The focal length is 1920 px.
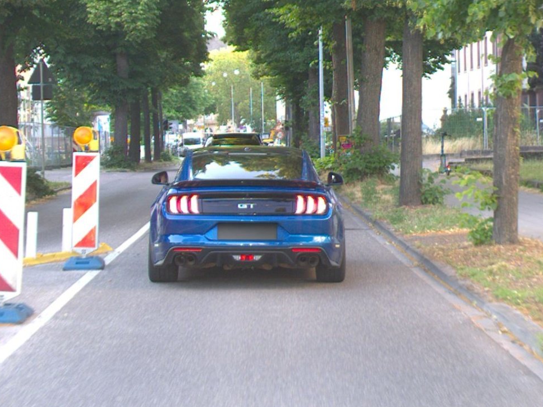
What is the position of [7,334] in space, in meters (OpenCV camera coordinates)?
(-1.95, 0.96, 14.26)

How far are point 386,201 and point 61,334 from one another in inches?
815

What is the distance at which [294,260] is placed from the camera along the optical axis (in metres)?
17.6

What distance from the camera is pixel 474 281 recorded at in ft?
59.6

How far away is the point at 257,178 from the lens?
58.2 feet

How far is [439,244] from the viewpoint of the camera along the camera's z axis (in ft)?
76.2

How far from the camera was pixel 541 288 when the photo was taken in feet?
55.3

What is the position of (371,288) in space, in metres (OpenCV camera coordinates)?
(0.94, 0.80, 18.25)

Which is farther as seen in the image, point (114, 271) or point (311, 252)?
point (114, 271)

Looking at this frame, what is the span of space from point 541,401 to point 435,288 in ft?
24.6

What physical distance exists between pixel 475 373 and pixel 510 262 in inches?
302

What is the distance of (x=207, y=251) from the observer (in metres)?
17.5

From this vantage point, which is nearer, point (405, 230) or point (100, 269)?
point (100, 269)

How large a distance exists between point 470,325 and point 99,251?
346 inches

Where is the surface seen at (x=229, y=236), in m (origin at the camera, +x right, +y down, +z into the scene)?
(-0.38, 0.30, 17.59)

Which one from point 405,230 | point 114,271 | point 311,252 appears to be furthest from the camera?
point 405,230

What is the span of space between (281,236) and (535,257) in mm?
3688

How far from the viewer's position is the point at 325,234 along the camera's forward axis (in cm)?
1759

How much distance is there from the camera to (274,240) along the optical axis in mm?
17601

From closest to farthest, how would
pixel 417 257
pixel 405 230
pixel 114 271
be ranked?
1. pixel 114 271
2. pixel 417 257
3. pixel 405 230

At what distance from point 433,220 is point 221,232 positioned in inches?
444

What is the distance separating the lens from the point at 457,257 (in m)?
21.1
